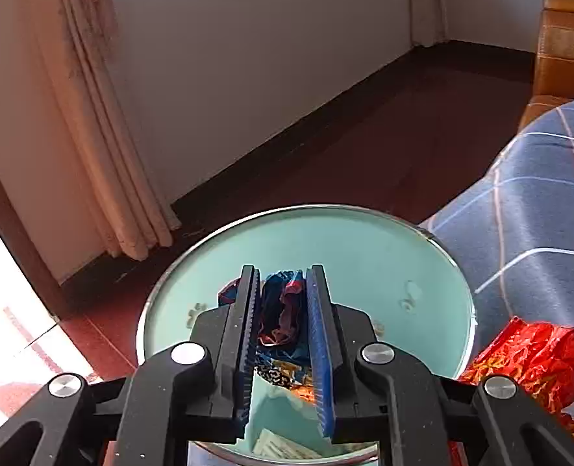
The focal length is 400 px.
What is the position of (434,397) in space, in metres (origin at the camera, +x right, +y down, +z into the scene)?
(0.027, 0.031, 0.067)

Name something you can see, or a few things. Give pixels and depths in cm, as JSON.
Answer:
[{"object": "bin", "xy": [437, 272], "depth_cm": 27.6}]

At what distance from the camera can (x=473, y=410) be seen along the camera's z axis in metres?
0.069

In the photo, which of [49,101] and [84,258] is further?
[84,258]

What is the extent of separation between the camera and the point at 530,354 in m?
0.114

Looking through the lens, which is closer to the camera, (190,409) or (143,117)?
(190,409)

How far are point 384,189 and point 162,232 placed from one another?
76.1 cm

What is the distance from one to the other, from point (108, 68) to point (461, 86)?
1887mm

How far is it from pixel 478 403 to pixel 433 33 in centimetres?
257.0

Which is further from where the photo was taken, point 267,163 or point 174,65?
point 267,163

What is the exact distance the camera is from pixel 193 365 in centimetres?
7.5

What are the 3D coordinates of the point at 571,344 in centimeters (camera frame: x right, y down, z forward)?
(9.7, 4.2, 10.9)

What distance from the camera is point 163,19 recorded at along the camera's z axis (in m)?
0.968

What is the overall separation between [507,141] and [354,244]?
1.526m

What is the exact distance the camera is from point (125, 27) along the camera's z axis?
0.887 metres

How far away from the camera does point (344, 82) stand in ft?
5.858

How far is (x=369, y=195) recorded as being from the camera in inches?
53.17

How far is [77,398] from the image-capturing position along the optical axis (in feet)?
0.208
